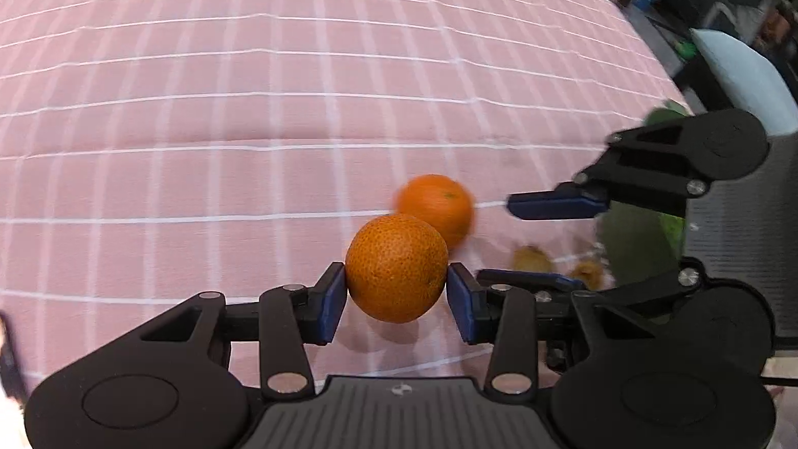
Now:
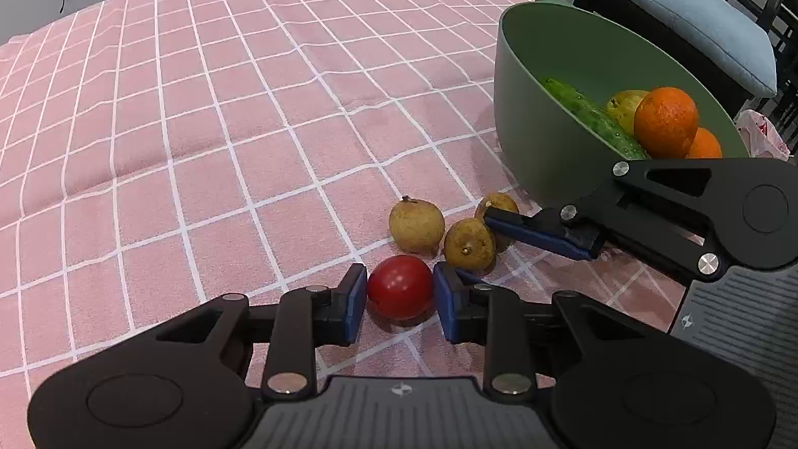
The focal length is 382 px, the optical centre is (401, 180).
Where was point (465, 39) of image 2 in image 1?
[590, 98]
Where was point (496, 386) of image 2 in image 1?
on the gripper
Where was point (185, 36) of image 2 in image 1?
[347, 4]
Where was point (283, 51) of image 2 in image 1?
[445, 59]
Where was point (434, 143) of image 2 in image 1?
hidden
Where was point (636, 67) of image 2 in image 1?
hidden
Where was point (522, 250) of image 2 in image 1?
hidden
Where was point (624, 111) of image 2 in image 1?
hidden
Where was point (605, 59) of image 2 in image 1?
hidden
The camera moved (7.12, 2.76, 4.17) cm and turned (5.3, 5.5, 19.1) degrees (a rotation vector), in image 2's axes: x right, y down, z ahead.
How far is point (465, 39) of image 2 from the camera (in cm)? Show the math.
Same point in image 1: (590, 98)
Lens distortion: too large to triangulate
Depth ≈ 35.0 cm
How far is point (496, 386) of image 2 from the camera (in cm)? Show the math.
Same point in image 1: it moves with the camera, so can't triangulate
Depth ≈ 5.9 cm
